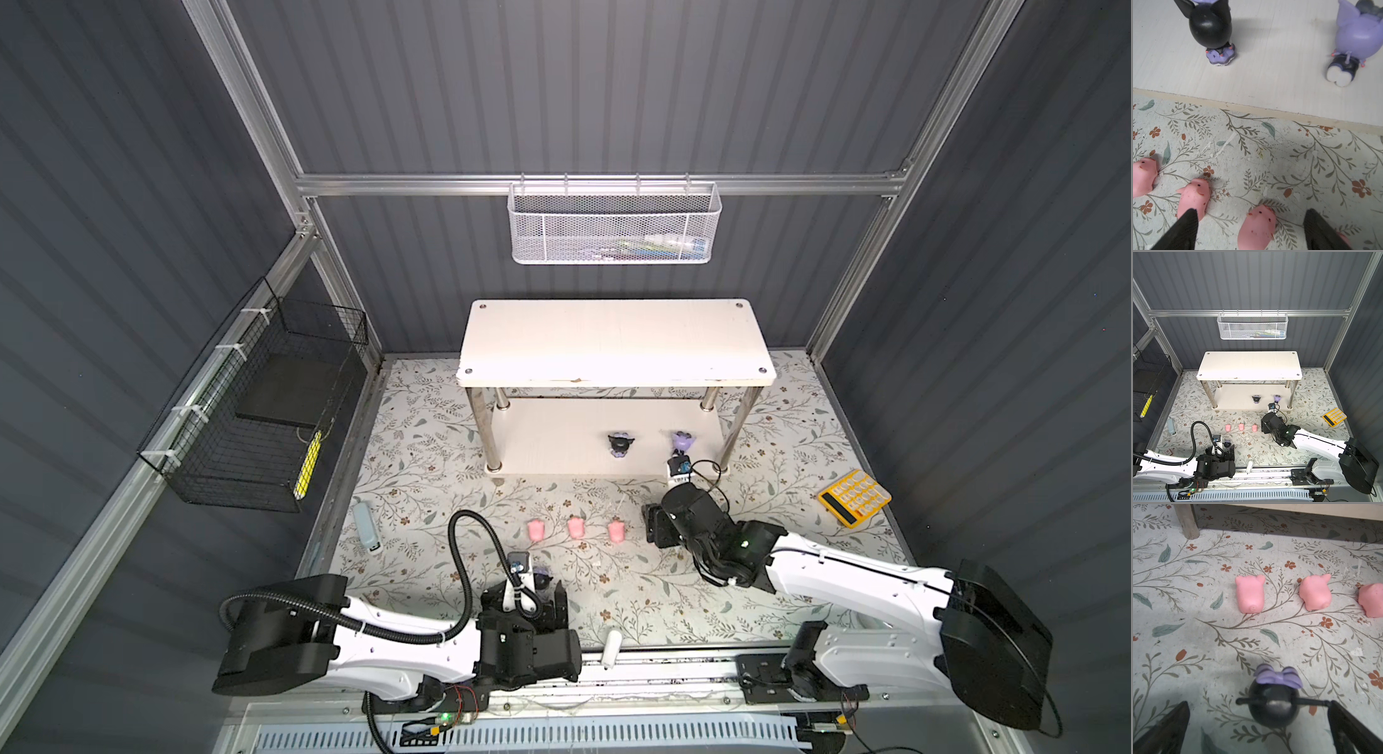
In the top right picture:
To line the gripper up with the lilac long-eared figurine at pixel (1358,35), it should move 3.4 inches to the right and 3.7 inches up.
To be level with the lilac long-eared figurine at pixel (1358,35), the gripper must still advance 3.0 inches.
